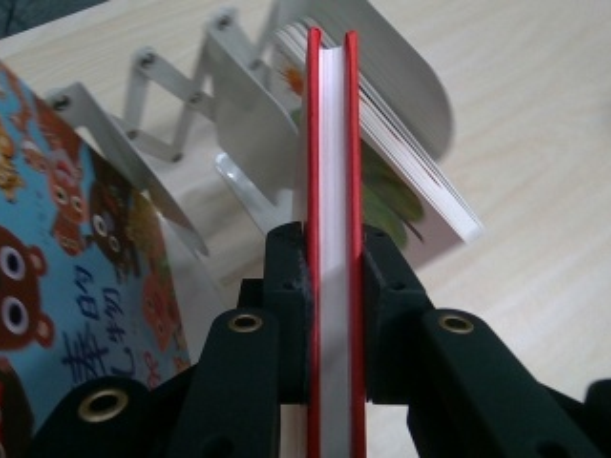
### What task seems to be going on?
Placing or removing a book at a bookend

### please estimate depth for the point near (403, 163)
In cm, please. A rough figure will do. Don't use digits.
twenty-four centimetres

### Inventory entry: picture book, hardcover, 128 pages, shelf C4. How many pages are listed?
The entry lists 128 pages.

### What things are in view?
Books, an expandable metal bookend, a black gripper, a table

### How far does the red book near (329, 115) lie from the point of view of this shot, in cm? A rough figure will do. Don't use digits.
eleven centimetres

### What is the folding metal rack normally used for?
Holding books upright

